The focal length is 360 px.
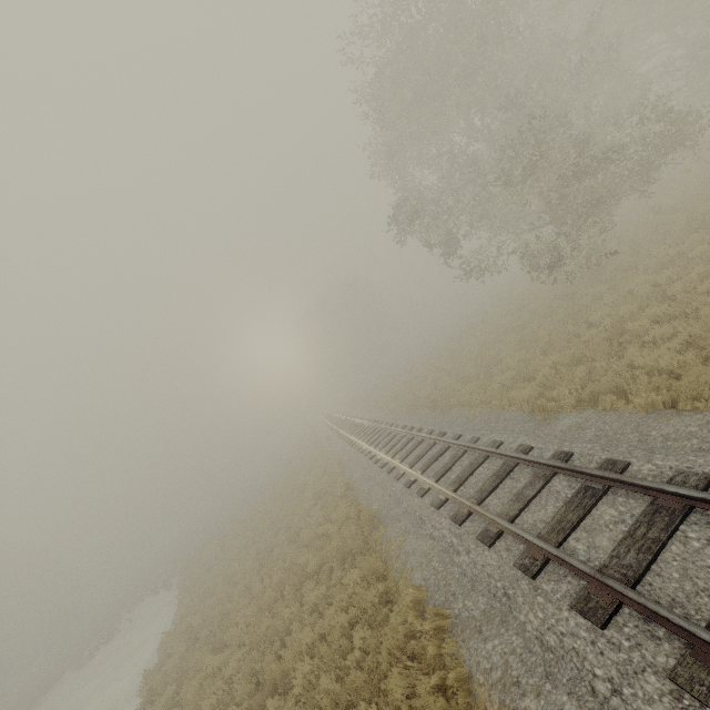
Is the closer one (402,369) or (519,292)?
(519,292)

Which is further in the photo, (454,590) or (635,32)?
(635,32)

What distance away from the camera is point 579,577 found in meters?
4.82

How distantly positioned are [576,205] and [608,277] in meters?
3.54

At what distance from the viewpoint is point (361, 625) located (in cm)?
812

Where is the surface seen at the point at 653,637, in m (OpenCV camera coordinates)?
(3.12, 2.94, 3.70)

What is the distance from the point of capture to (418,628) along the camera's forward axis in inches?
256

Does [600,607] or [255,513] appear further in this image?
[255,513]

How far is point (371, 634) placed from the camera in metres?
7.29

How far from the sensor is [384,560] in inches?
379

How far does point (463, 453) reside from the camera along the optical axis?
1046 cm

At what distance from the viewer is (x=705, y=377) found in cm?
638

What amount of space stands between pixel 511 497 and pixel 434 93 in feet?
61.1

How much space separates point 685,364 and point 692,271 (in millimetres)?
5539

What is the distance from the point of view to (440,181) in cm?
2161

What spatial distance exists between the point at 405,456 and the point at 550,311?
10.5 meters

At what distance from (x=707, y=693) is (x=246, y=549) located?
2115 cm

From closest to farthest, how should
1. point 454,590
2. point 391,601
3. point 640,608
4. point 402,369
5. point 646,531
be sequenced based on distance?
point 640,608, point 646,531, point 454,590, point 391,601, point 402,369

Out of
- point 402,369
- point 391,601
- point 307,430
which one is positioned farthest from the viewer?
point 307,430

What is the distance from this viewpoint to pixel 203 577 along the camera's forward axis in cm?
2352

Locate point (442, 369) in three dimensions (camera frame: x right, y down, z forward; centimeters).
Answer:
(606, 104, 2472)
